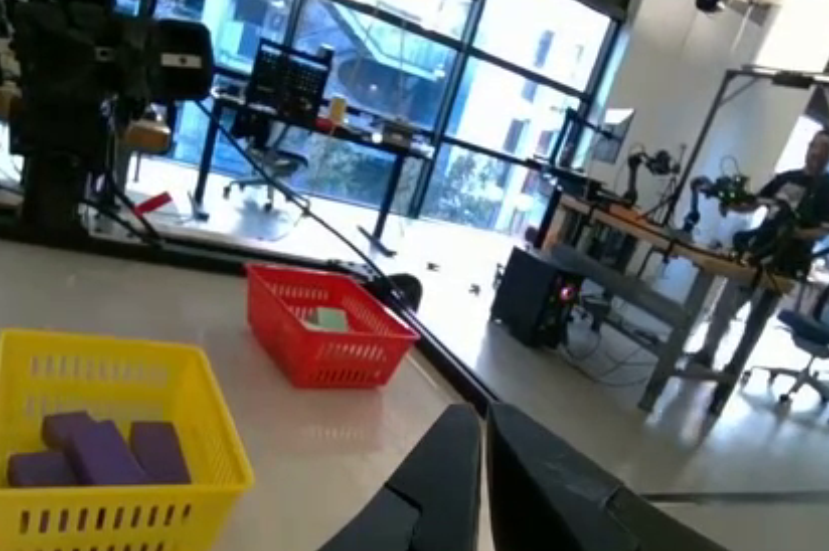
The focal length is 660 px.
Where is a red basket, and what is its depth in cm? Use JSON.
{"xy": [322, 358], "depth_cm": 52.3}
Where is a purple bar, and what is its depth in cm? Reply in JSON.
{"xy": [103, 463], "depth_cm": 32.3}
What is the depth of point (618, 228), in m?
3.525
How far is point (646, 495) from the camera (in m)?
2.445
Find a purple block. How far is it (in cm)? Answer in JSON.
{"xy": [37, 469], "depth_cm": 31.7}
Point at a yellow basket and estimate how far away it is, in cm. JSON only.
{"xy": [129, 525], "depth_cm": 28.8}
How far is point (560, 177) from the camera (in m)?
4.360
